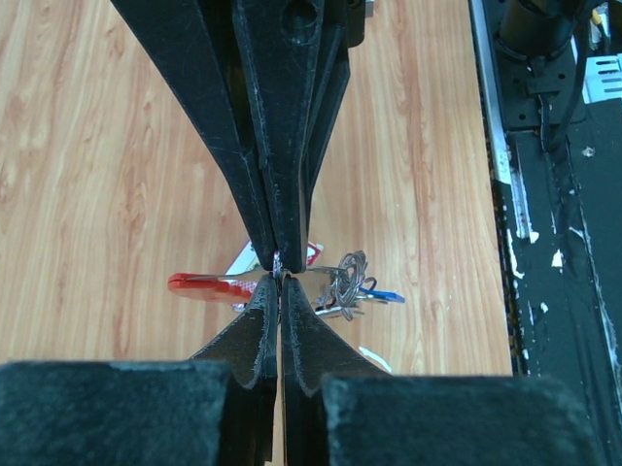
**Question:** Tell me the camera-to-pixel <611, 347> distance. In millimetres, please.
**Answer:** 347 mm

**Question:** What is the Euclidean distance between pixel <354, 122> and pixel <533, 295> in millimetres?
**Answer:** 235 mm

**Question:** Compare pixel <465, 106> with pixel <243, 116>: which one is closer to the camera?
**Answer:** pixel <243, 116>

